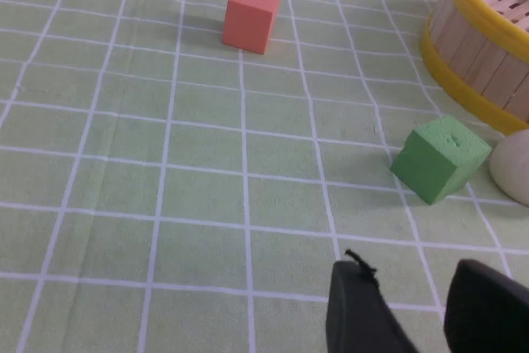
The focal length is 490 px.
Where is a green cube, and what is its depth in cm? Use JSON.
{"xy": [444, 153], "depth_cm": 27.7}
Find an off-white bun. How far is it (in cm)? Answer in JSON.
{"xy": [528, 153], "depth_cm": 29.5}
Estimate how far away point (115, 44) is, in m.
0.362
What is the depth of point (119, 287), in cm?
22.7
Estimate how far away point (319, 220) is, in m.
0.275
